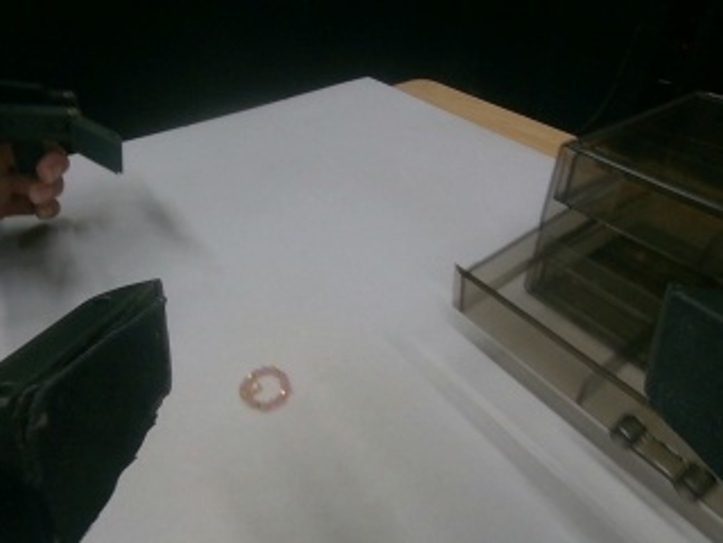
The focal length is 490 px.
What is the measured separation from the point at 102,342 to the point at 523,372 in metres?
0.244

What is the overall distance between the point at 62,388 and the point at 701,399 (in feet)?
0.300

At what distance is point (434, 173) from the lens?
1.462 ft

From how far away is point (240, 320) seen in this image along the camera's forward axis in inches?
12.02

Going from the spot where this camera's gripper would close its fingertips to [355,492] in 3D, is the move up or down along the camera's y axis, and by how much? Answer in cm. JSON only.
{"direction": "down", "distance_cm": 9.3}

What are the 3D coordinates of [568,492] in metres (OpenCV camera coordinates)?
(0.092, 0.099, 0.220)

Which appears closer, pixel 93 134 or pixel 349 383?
pixel 349 383

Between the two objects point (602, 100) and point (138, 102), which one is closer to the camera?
point (138, 102)

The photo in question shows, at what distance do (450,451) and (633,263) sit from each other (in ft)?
0.436

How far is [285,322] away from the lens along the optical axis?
304 mm

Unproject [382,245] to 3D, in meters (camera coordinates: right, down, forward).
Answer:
(0.016, -0.019, 0.363)

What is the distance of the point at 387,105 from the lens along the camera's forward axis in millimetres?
575

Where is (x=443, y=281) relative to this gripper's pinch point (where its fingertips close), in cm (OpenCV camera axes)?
(4.8, 0.0, 21.9)

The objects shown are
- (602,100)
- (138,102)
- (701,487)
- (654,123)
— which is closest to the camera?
(701,487)

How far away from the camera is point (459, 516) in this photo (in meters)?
0.212

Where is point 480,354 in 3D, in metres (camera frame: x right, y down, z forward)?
(0.068, 0.047, 0.282)

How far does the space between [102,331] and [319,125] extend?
49.1 centimetres

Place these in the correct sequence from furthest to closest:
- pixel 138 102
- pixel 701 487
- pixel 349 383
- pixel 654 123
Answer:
pixel 138 102
pixel 654 123
pixel 349 383
pixel 701 487

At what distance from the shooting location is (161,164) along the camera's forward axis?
467 mm

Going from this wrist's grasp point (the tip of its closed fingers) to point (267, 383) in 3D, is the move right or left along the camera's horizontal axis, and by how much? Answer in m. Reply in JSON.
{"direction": "left", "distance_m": 0.059}

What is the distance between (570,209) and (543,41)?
4.646 ft

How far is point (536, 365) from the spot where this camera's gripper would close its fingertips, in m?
0.143

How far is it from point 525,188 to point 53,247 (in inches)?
14.94

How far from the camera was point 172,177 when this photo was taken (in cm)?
44.5

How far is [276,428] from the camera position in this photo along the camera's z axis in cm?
24.7

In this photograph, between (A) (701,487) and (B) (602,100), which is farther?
(B) (602,100)

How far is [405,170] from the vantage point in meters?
0.452
